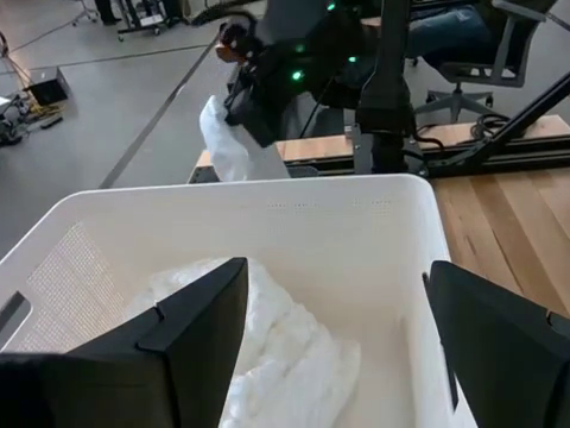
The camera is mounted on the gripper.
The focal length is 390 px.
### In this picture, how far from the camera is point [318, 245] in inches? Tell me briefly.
Close to 16.6 inches.

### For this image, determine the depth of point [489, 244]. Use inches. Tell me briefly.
21.3 inches or so.

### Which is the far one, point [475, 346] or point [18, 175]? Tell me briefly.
Point [18, 175] lies farther out.

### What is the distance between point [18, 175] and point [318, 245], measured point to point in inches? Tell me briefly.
Roughly 127.2 inches in a straight line.

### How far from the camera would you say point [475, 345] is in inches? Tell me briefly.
Estimated at 3.2 inches.

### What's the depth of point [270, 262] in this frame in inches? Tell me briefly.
17.3 inches.

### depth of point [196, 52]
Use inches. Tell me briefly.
Its depth is about 173.9 inches.

